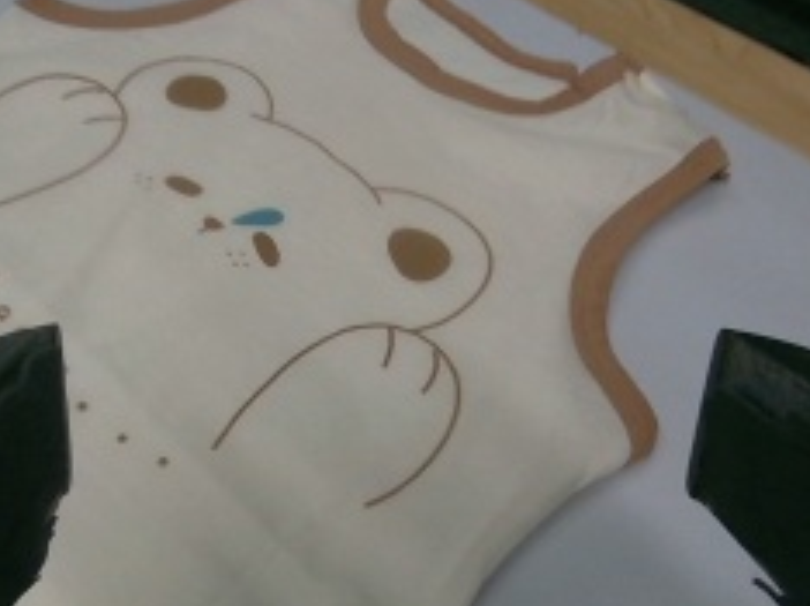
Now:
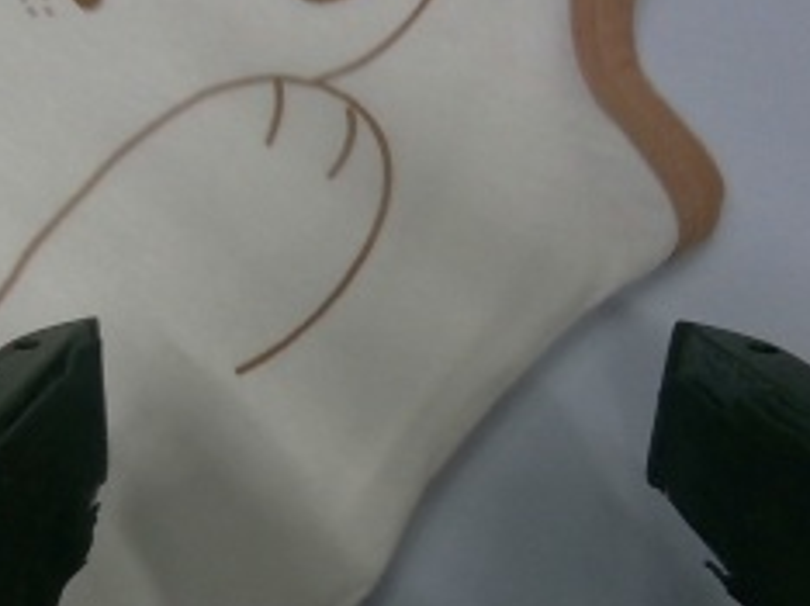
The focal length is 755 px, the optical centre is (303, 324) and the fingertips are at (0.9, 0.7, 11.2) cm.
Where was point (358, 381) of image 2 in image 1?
[439, 519]
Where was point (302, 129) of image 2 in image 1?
[405, 360]
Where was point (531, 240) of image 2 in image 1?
[544, 445]
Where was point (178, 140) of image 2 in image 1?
[328, 357]
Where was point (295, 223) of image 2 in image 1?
[401, 418]
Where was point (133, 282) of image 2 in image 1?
[302, 443]
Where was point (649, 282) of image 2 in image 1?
[613, 478]
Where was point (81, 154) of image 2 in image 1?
[268, 358]
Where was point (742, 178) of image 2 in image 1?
[669, 422]
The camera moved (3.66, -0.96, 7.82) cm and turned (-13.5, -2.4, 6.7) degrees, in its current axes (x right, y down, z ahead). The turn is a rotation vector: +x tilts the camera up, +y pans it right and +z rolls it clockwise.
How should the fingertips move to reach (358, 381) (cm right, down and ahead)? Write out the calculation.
In image 1: (439, 519)
Lens distortion: small
With the camera's turn undone = (439, 519) rotated by (13.5, 2.4, -6.7) degrees = (479, 320)
Disparity in x = 479 - 358 = 121 px
Pixels from centre = 479 - 303 = 176 px
Depth = (focal length * move right - pixels from centre * move ahead) / disparity = (755 * 3.66 - 176 * 7.82) / 121 = (2763.3 - 1376.32) / 121 = 1386.98 / 121 = 11.5 cm
Right of the camera = (x - centre x) * depth / focal length = (358 - 303) * 11.5 / 755 = 0.8 cm
Down from the camera = (y - centre y) * depth / focal length = (381 - 324) * 11.5 / 755 = 0.9 cm
From the fingertips = (right, down, depth) - fingertips = (0.8, 0.9, 11.5) - (0.9, 0.7, 11.2) = (-0.1, 0.2, 0.3) cm
Between the fingers? yes
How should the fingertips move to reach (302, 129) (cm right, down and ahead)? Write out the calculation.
In image 1: (405, 360)
Lens distortion: small
With the camera's turn undone = (405, 360) rotated by (13.5, 2.4, -6.7) degrees = (433, 166)
Disparity in x = 433 - 302 = 131 px
Pixels from centre = 433 - 303 = 130 px
Depth = (focal length * move right - pixels from centre * move ahead) / disparity = (755 * 3.66 - 130 * 7.82) / 131 = (2763.3 - 1016.6) / 131 = 1746.7 / 131 = 13.3 cm
Right of the camera = (x - centre x) * depth / focal length = (302 - 303) * 13.3 / 755 = 0.0 cm
Down from the camera = (y - centre y) * depth / focal length = (129 - 324) * 13.3 / 755 = -3.4 cm
From the fingertips = (right, down, depth) - fingertips = (0.0, -3.4, 13.3) - (0.9, 0.7, 11.2) = (-0.9, -4.1, 2.1) cm
Between the fingers? no
